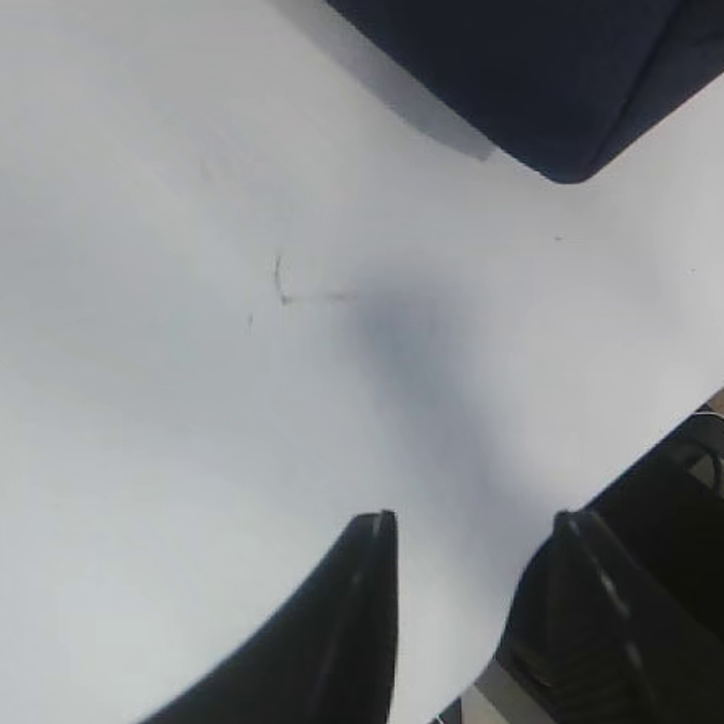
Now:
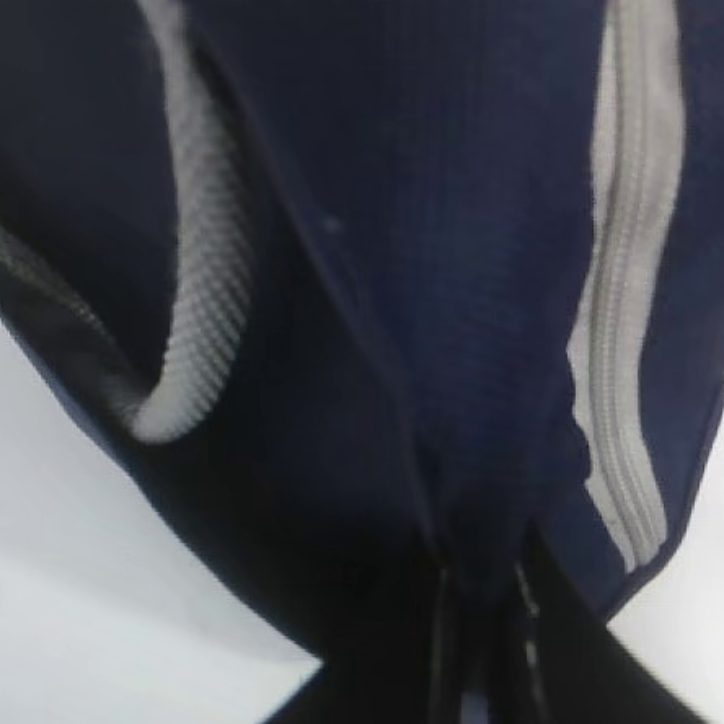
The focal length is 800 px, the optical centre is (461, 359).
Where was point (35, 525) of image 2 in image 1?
[77, 66]
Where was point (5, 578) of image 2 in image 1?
[42, 102]
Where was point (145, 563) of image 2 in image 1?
[168, 134]
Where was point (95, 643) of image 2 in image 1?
[110, 185]
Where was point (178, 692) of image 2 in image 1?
[172, 249]
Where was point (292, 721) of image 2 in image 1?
on the gripper
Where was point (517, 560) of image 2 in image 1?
on the gripper
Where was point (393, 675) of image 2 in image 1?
on the gripper
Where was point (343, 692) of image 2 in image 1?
on the gripper
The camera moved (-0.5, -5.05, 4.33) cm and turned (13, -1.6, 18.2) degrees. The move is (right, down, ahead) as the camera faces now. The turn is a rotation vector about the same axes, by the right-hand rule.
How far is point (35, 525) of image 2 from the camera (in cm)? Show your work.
In image 1: (77, 66)
Lens distortion: small
With the camera's turn undone = (77, 66) rotated by (-13, 1.6, -18.2) degrees = (77, 380)
Disparity in y = 380 - 525 = -145 px
Pixels from centre = 380 - 359 = 21 px
Depth = (focal length * move down - pixels from centre * move ahead) / disparity = (800 * (-5.05) - 21 * 4.33) / (-145) = (-4040 - 90.93) / (-145) = -4130.93 / (-145) = 28.5 cm
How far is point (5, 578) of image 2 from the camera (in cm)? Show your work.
In image 1: (42, 102)
Lens distortion: small
With the camera's turn undone = (42, 102) rotated by (-13, 1.6, -18.2) degrees = (52, 423)
Disparity in y = 423 - 578 = -155 px
Pixels from centre = 423 - 359 = 64 px
Depth = (focal length * move down - pixels from centre * move ahead) / disparity = (800 * (-5.05) - 64 * 4.33) / (-155) = (-4040 - 277.12) / (-155) = -4317.12 / (-155) = 27.9 cm
